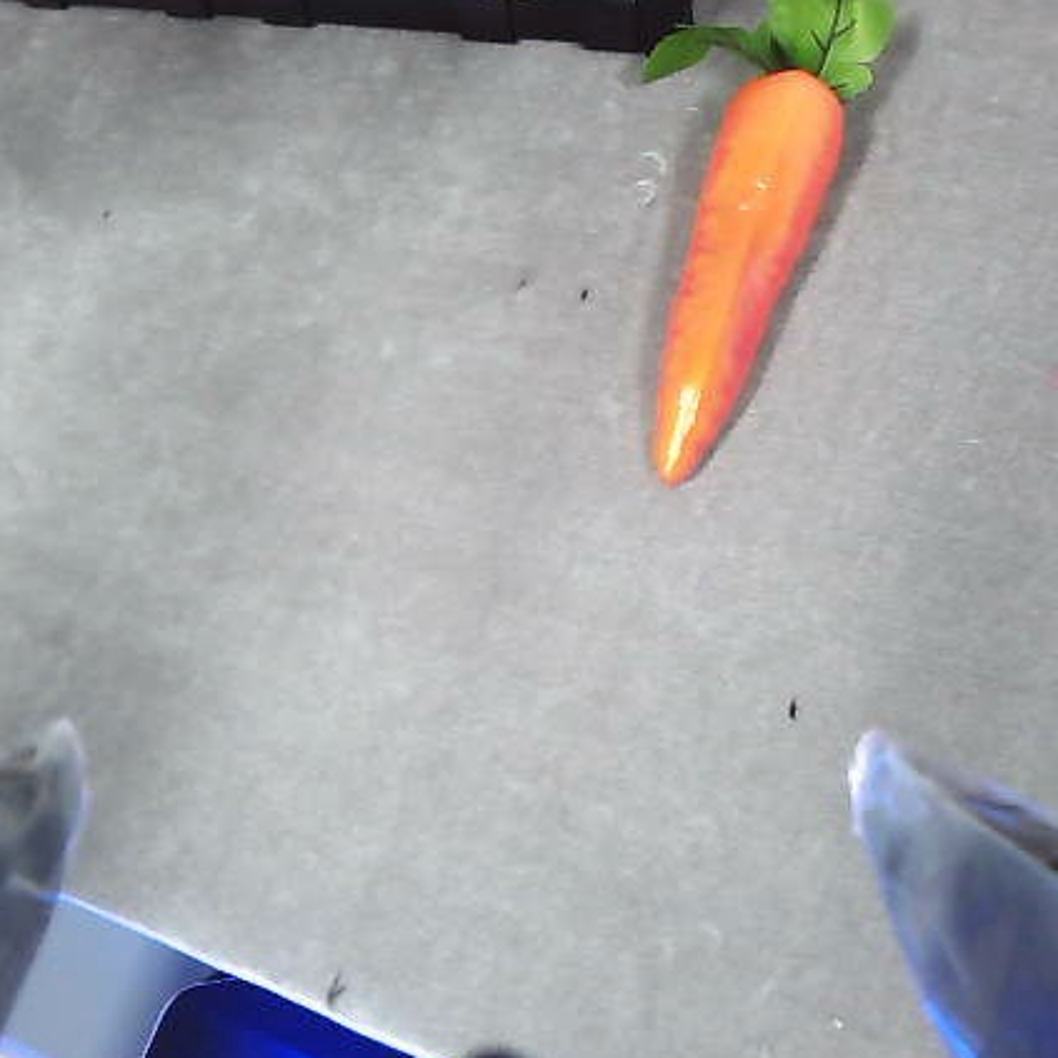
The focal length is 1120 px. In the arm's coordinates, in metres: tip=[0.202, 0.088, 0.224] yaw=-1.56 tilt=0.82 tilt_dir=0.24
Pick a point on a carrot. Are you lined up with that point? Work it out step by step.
Carrot: at (746, 236)
Where the gripper would land if lowered straight down: (648, 936)
Offset right in the picture ~ 0.046 m
Offset up in the picture ~ 0.209 m
Picture right, in the arm's axes = (cos(yaw), sin(yaw)) = (cos(-1.56), sin(-1.56)) = (0.011, -1.000)
Picture up, in the arm's axes = (-sin(yaw), cos(yaw)) = (1.000, 0.011)
Move = offset right * picture right + offset up * picture up = 0.046 * (0.011, -1.000) + 0.209 * (1.000, 0.011) = (0.210, -0.044) m
Goal = tip + move = (0.202, 0.088) + (0.210, -0.044) = (0.412, 0.044) m
Length of the move = sqrt(0.210**2 + (-0.044)**2) = 0.215 m
Lined up (within 0.02 m)? 0.215 >= 0.02, so no
